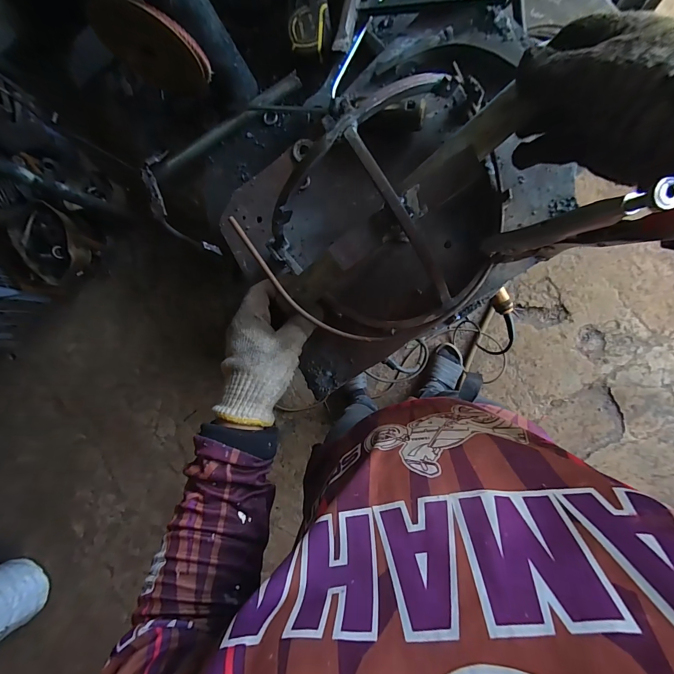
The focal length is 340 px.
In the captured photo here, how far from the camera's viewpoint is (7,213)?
128.2 centimetres

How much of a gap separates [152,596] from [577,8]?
1.043 meters

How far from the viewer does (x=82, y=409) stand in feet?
4.584

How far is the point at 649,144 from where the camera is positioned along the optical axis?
227mm

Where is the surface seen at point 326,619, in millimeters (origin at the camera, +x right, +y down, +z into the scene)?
(-6, 156, 179)

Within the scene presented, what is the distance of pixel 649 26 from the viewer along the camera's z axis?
0.727ft

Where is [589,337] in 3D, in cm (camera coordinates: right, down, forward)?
(80.1, 0.6, 109.9)

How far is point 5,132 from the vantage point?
1.360 meters

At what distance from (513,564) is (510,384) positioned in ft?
3.525

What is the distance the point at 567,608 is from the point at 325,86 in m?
0.513

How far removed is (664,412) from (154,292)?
1853 millimetres

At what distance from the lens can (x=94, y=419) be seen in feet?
4.570

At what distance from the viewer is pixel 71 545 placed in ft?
4.769

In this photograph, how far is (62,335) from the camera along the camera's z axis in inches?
54.82

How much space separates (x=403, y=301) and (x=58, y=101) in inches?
74.63

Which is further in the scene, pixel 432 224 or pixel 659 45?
pixel 432 224

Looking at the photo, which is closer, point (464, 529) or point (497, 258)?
point (464, 529)

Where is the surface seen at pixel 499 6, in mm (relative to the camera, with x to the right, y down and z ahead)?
(170, -344, 384)

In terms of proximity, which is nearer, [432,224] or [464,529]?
[464,529]

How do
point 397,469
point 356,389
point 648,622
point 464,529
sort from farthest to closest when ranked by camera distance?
1. point 356,389
2. point 397,469
3. point 464,529
4. point 648,622

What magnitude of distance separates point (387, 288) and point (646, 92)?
24.1cm

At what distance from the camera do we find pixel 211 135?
0.465 meters

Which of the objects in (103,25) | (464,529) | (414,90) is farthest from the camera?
(103,25)
